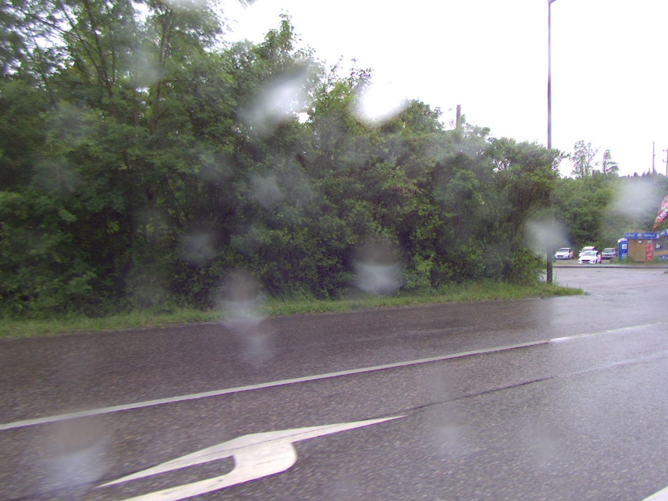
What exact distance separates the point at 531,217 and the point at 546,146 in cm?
247

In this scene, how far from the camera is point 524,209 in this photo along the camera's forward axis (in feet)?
50.4

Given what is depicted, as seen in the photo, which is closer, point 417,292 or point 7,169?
point 7,169

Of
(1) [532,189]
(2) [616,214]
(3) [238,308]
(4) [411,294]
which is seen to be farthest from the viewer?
(2) [616,214]

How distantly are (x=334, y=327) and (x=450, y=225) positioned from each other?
5927 millimetres

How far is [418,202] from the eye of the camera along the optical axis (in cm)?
1316

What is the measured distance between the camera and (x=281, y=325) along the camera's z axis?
1129cm

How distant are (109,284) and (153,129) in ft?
11.8

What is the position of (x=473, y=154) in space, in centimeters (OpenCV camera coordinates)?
(420, -279, 1359)

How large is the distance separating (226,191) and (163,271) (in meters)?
2.29

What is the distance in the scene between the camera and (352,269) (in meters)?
12.1

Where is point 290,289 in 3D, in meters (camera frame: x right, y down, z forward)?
(-1.12, 0.96, 11.41)

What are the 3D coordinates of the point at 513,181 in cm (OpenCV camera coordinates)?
(590, -218, 1486)

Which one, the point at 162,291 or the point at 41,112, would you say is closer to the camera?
the point at 41,112

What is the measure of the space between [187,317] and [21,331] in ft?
8.70

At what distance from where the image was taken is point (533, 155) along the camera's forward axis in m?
15.3

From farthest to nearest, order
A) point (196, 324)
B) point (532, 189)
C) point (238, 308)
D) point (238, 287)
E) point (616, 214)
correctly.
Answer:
point (616, 214) > point (532, 189) > point (238, 287) > point (238, 308) > point (196, 324)

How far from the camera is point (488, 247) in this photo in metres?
15.3

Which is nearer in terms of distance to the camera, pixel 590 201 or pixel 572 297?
pixel 572 297

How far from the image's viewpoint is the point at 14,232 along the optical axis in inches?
325

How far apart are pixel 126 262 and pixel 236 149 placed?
12.6ft

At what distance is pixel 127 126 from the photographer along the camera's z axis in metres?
8.38

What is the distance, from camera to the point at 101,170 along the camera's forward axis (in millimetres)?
8822
